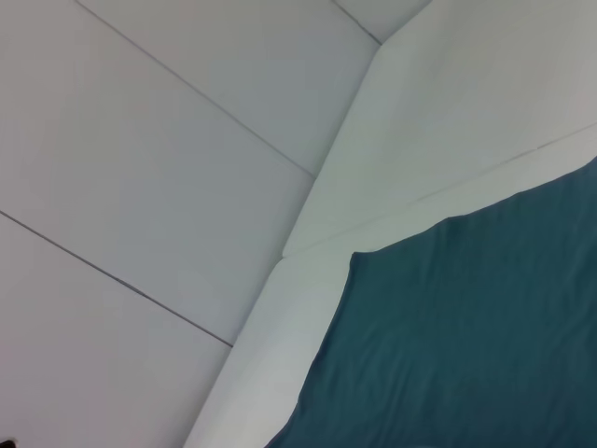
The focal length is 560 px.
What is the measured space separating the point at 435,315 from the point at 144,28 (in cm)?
82.9

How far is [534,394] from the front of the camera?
400 millimetres

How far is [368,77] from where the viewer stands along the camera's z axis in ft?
4.227

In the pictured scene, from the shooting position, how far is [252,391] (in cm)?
83.5

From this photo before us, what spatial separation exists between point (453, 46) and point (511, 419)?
2.293ft

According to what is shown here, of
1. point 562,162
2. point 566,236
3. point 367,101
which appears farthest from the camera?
point 367,101

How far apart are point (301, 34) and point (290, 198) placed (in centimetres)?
37.8

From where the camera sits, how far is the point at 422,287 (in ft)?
1.946

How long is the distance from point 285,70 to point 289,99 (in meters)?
0.065

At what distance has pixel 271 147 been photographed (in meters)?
1.162

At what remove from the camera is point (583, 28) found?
628 millimetres

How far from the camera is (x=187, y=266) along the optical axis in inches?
40.60

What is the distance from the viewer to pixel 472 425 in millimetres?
431

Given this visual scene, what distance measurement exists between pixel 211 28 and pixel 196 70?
0.102 metres

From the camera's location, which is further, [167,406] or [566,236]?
[167,406]

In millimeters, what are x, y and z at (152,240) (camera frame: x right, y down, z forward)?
(-271, 25, 1011)

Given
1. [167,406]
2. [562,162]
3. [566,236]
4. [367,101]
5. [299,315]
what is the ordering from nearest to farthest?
[566,236] < [562,162] < [299,315] < [167,406] < [367,101]

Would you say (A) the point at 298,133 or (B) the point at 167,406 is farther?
(A) the point at 298,133

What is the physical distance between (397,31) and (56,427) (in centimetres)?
104.6

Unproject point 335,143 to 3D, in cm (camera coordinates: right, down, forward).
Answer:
(6.7, -17.8, 120.7)

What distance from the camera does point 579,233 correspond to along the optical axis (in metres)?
0.452

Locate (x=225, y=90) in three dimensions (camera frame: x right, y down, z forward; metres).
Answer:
(-0.158, -0.274, 1.137)

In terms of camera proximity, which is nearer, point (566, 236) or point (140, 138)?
point (566, 236)
